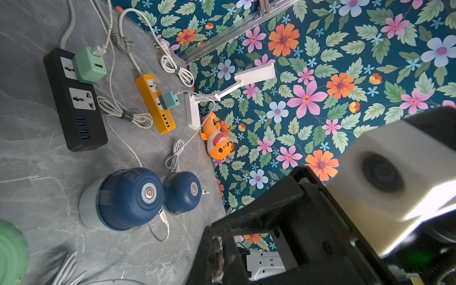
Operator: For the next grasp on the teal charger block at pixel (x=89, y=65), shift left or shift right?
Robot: The teal charger block at pixel (x=89, y=65) is positioned to the gripper's left.
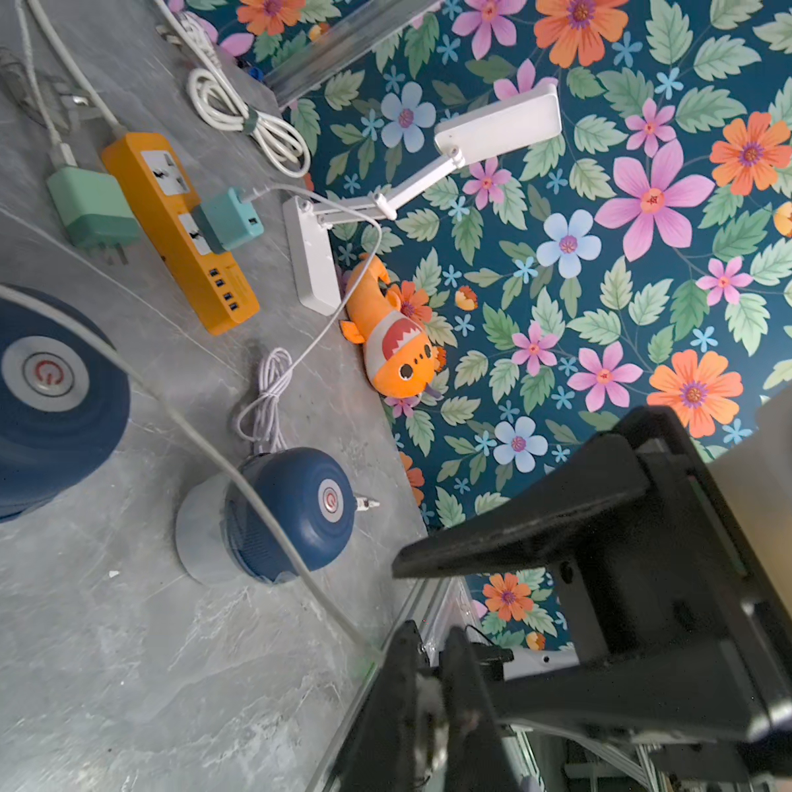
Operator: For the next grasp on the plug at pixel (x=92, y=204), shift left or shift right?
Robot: The plug at pixel (x=92, y=204) is positioned to the gripper's left.
